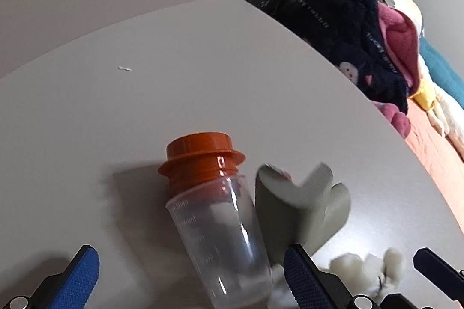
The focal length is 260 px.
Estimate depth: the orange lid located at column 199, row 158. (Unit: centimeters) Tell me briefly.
Approximately 11.5 cm.
